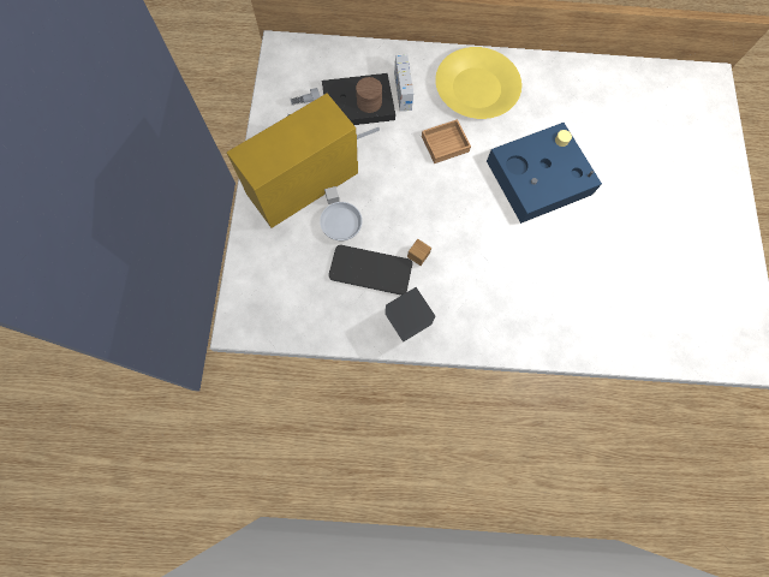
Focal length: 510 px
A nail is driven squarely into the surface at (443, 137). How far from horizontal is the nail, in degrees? approx. 89 degrees
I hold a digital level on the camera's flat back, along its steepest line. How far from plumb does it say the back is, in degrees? approx. 72 degrees
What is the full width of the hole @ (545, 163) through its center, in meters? approx. 0.021 metres
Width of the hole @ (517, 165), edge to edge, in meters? approx. 0.041 metres
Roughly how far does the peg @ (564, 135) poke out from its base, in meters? approx. 0.016 metres
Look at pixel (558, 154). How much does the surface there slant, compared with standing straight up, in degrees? approx. 90 degrees
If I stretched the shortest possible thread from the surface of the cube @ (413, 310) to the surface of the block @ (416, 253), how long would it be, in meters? approx. 0.060 metres
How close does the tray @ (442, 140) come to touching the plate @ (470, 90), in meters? approx. 0.012 metres
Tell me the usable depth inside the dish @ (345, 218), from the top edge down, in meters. approx. 0.011 metres
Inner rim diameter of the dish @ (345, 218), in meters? approx. 0.074 metres
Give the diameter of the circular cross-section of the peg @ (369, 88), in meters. approx. 0.050 metres
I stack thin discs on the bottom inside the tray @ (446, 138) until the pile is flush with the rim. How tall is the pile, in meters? approx. 0.017 metres
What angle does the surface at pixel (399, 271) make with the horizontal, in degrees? approx. 0 degrees
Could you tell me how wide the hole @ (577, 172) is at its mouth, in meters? approx. 0.022 metres
